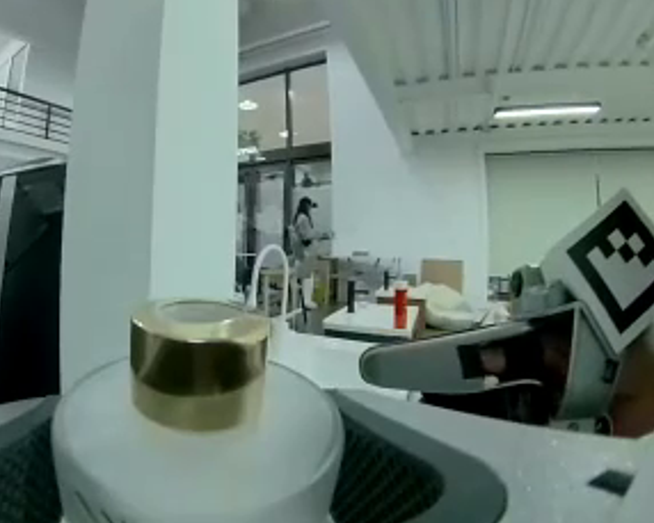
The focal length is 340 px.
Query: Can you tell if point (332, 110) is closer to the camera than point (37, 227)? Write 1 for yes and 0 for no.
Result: 0
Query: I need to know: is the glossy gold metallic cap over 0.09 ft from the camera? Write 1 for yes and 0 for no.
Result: 1
